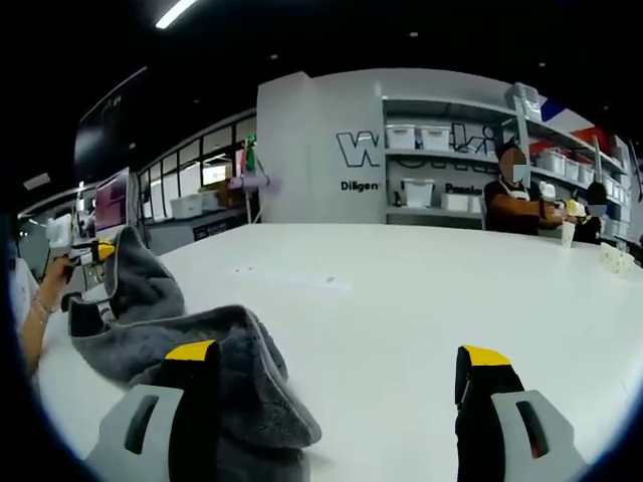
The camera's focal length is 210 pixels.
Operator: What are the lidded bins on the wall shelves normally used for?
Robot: Storing things
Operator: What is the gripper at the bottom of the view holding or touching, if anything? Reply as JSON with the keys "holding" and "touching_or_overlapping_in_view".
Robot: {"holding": null, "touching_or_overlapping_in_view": "grey cloth"}
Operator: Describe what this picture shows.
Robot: A gripper's two yellow-tipped jaws reach over a large white table with a crumpled grey cloth on it, in a room with storage shelves and people working in the background.
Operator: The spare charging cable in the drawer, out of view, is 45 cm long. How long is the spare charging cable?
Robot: 45 cm
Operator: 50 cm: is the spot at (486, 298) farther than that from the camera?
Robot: No.
